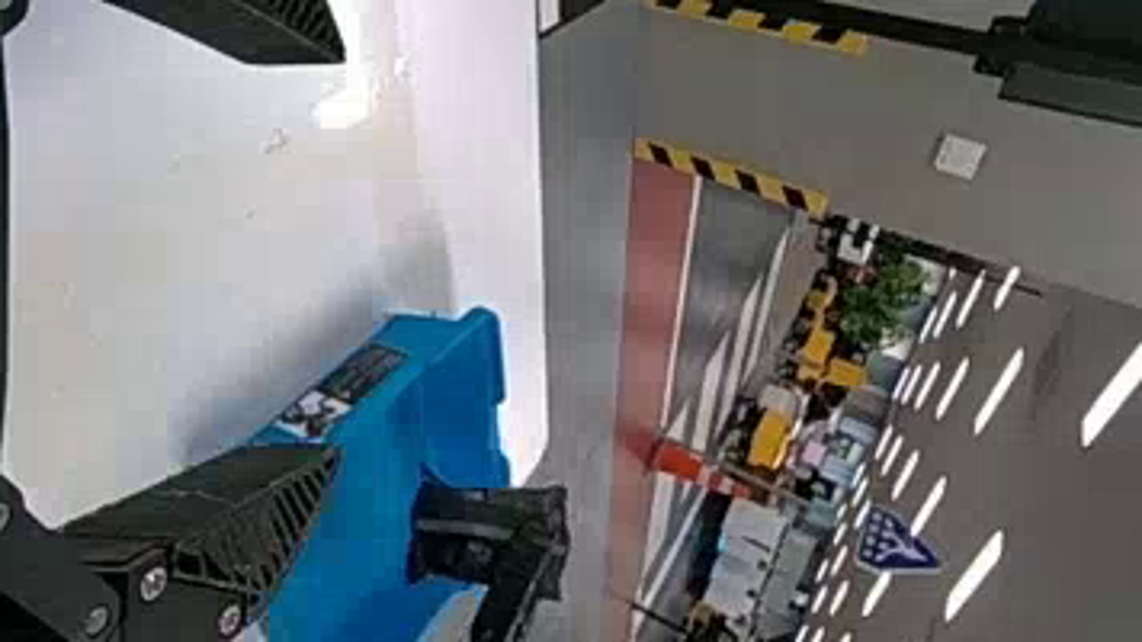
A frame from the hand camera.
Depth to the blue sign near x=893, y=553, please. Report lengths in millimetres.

Relative to the camera, the blue sign near x=893, y=553 sits at a depth of 4320 millimetres.

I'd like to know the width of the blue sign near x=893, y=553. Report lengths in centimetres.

The width across the blue sign near x=893, y=553 works out to 42.3 centimetres.

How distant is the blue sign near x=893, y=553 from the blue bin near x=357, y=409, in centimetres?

The Euclidean distance from the blue bin near x=357, y=409 to the blue sign near x=893, y=553 measures 473.7 centimetres.

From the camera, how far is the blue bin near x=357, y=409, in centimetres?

The z-distance from the camera to the blue bin near x=357, y=409 is 43.3 centimetres.

